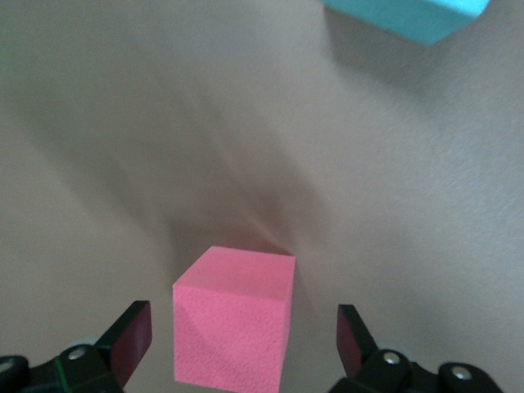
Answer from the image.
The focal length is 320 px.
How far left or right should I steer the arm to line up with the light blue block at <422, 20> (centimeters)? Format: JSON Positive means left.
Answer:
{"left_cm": -7.5}
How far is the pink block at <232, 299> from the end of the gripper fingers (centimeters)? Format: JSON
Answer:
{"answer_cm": 2.5}
